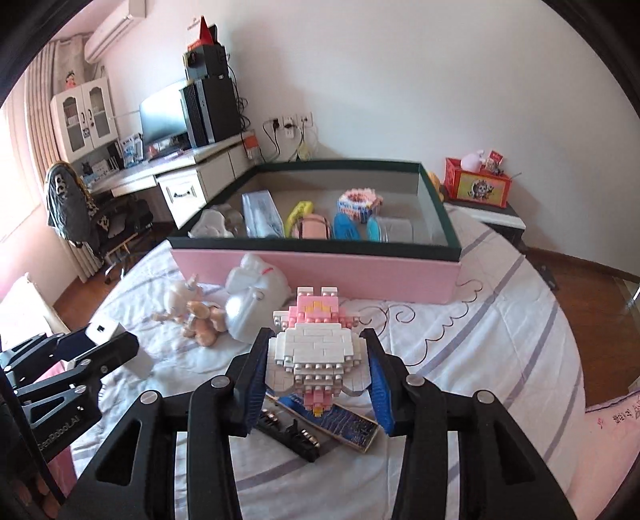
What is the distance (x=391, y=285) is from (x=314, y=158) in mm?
1299

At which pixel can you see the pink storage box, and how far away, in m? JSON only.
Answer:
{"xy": [316, 272], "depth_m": 0.206}

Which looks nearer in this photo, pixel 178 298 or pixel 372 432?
pixel 372 432

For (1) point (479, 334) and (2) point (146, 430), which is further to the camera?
(1) point (479, 334)

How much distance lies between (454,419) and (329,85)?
1.394m

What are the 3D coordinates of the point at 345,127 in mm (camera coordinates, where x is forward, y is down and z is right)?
(1145, -784, 164)

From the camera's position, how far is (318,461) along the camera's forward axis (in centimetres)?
11.6

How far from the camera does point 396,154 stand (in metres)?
1.167

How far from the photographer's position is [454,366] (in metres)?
0.150

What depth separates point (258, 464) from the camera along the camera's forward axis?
0.116 metres

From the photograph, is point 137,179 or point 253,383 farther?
point 137,179

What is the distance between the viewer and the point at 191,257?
23.2cm

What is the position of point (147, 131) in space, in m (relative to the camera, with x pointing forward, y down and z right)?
(1.217, -1.011, -1.187)

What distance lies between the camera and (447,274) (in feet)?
0.579

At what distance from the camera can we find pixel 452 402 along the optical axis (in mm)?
66

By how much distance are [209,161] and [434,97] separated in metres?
1.157

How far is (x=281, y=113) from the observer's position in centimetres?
116.5

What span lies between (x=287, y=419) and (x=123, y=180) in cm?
161.4
